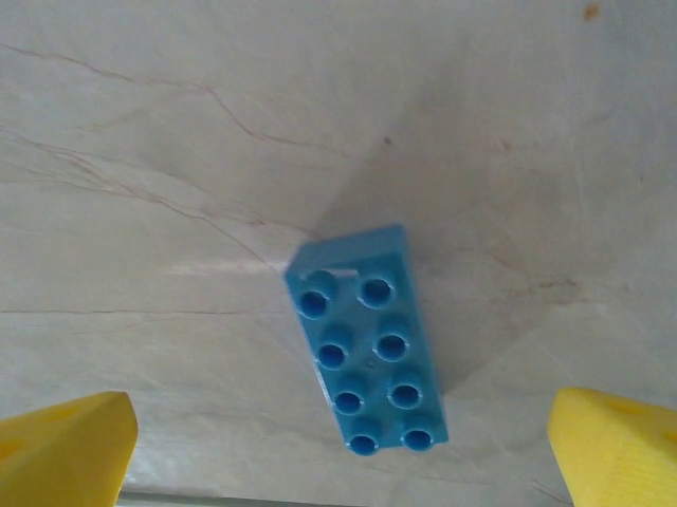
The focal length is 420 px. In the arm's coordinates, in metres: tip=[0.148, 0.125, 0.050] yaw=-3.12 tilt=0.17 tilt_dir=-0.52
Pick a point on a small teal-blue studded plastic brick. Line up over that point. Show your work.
Small teal-blue studded plastic brick: pixel (351, 282)
Spot straight below the gripper: (350, 359)
Gap right in the picture: about 0.000 m
Gap up in the picture: about 0.022 m
Picture right, in the arm's axes = (cos(yaw), sin(yaw)) = (cos(-3.12), sin(-3.12)) = (-1.000, -0.022)
Picture up, in the arm's axes = (-sin(yaw), cos(yaw)) = (0.022, -1.000)
Move = gap right * picture right + gap up * picture up = 0.000 * (-1.000, -0.022) + 0.022 * (0.022, -1.000) = (0.000, -0.022) m
Goal = tip + move = (0.148, 0.125) + (0.000, -0.022) = (0.148, 0.103) m
Length of the move = sqrt(0.000^2 + (-0.022)^2) = 0.022 m
Lined up before moving (within 0.02 m)? 0.022 >= 0.02, so no
